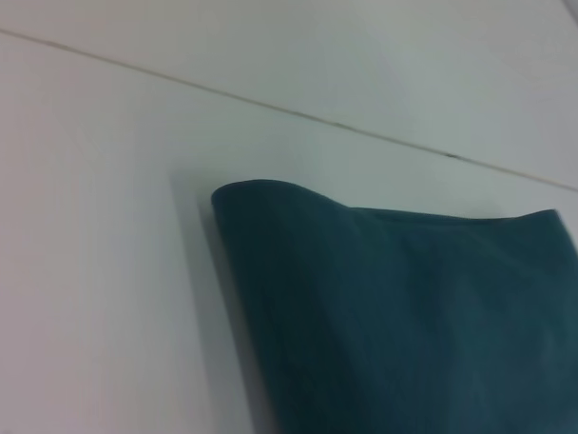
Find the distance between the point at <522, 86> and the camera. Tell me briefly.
Close to 23.9 in.
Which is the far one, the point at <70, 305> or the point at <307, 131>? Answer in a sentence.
The more distant is the point at <307, 131>.
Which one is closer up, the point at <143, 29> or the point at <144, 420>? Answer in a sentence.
It looks like the point at <144, 420> is nearer.
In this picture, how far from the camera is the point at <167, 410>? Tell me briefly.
Close to 8.3 in.
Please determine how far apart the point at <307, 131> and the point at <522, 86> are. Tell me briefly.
approx 13.9 in
